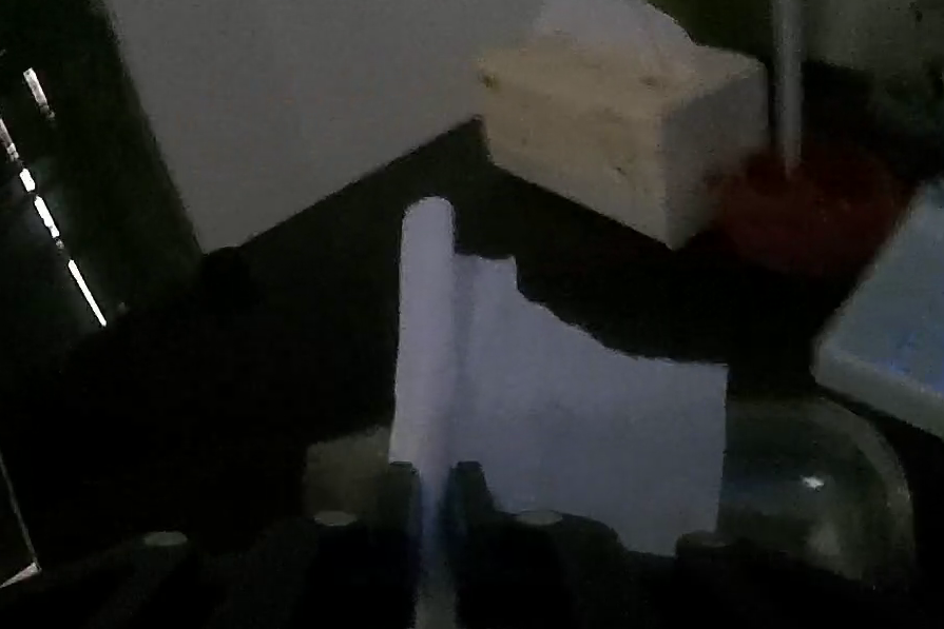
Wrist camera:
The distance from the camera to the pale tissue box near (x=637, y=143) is thirty-six centimetres.
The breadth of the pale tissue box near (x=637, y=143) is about eight centimetres.
